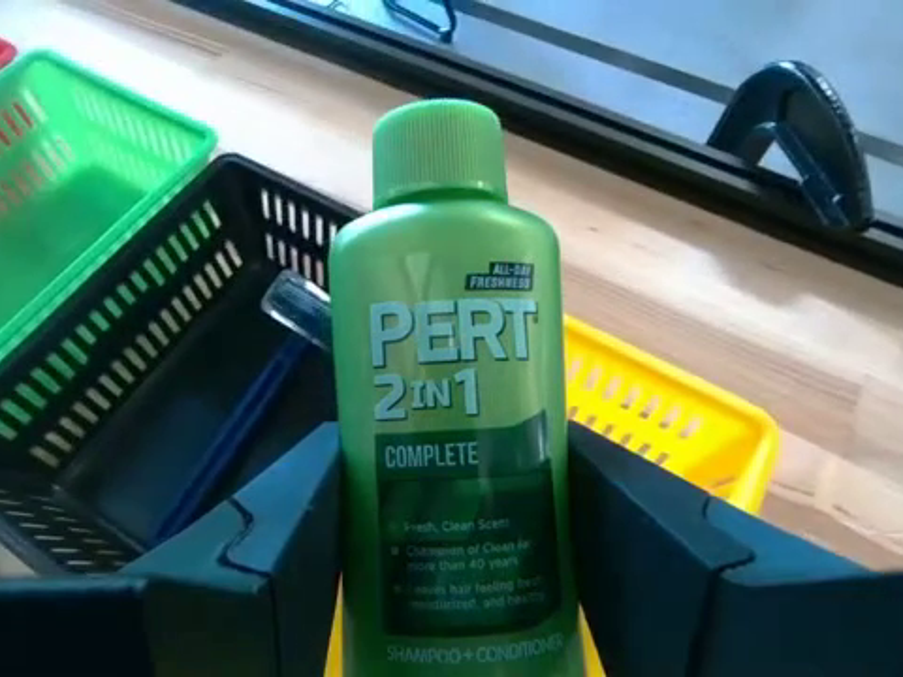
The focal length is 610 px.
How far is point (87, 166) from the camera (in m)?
0.31
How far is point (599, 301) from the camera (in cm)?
26.6
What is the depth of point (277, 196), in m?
0.24
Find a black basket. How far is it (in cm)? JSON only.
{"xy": [68, 450], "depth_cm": 23.0}
